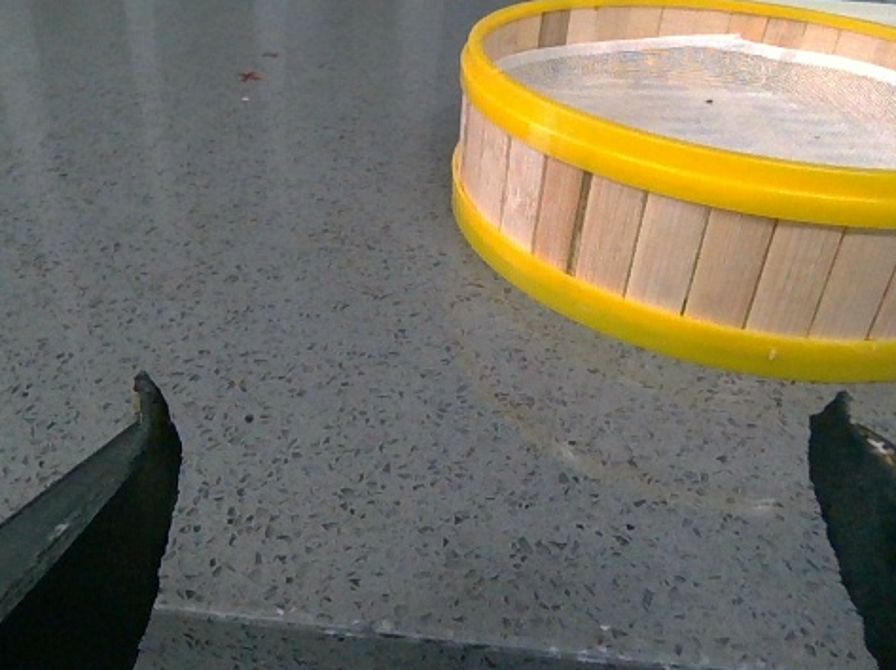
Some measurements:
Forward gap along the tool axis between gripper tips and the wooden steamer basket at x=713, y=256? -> 11.4 centimeters
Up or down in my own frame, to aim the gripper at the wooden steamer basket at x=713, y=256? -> down
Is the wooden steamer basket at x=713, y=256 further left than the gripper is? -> no
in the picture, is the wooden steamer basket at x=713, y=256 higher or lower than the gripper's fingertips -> higher
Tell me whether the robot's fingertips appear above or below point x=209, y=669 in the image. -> above
